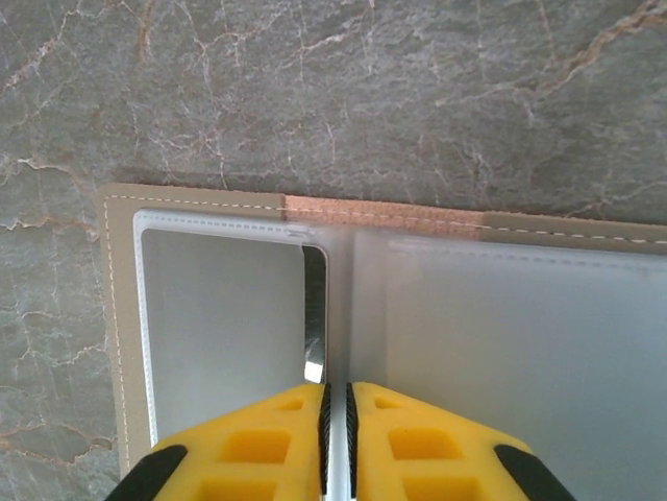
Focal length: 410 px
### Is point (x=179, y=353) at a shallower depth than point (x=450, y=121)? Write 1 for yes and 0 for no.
0

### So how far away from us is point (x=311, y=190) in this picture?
approx. 0.094 m

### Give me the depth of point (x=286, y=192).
approx. 0.097 m

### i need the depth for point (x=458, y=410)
approx. 0.090 m

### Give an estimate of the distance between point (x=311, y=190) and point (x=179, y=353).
approx. 0.065 m

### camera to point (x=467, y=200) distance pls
approx. 0.082 m

